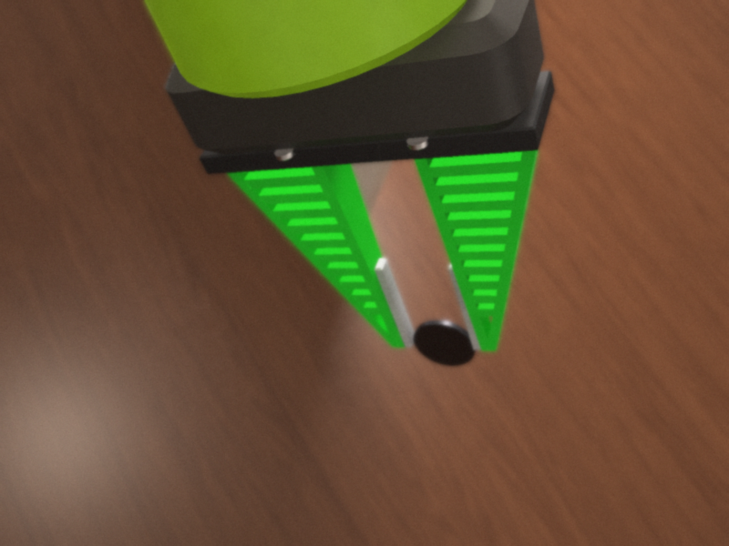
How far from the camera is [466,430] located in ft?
3.807

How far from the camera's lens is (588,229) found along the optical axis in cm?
138.2

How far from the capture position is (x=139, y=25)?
1.379 metres

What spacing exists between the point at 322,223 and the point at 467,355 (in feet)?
0.206

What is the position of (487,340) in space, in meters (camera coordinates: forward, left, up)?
(0.225, -0.036, -0.020)

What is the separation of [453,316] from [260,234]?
33.4 centimetres

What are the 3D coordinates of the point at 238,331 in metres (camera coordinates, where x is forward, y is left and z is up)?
(1.156, 0.187, -0.087)

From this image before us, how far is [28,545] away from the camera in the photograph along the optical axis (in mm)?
969

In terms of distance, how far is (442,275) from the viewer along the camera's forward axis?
1275 mm

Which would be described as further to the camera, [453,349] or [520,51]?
[453,349]

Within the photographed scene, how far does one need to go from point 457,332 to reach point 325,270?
4.3 cm

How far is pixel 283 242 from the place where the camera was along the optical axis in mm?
1241

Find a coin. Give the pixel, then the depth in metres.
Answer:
(444,343), 0.235 metres

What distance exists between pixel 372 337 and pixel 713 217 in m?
0.721

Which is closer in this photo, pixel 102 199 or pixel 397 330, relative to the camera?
pixel 397 330

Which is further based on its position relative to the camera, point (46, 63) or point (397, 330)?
point (46, 63)

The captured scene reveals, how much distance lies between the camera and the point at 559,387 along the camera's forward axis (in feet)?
4.025

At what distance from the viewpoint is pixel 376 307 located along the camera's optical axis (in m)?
0.229
